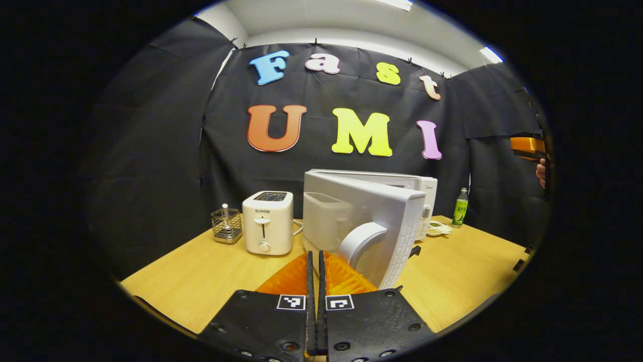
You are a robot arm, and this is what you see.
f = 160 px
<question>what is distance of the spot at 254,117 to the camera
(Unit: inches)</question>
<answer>Roughly 28 in</answer>
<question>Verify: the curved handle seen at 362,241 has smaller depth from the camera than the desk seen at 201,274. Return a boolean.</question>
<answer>True</answer>
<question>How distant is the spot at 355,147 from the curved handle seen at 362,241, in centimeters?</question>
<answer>Roughly 75 cm</answer>
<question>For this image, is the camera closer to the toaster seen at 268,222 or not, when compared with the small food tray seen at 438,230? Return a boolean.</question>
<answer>True</answer>
